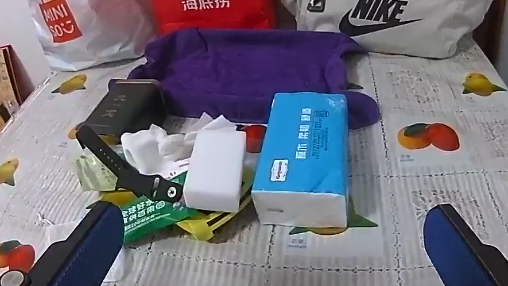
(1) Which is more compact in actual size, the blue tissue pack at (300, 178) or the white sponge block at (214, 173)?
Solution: the white sponge block
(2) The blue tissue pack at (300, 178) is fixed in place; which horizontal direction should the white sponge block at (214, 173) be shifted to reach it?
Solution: right
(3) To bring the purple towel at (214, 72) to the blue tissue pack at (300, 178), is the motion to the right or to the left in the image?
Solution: right
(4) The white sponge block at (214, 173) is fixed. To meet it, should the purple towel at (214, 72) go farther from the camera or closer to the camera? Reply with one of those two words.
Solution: closer
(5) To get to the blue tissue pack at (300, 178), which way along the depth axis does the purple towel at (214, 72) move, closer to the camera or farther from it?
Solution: closer
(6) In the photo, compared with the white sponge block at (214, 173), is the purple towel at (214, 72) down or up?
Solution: up
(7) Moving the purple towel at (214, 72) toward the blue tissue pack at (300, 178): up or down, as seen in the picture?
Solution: down
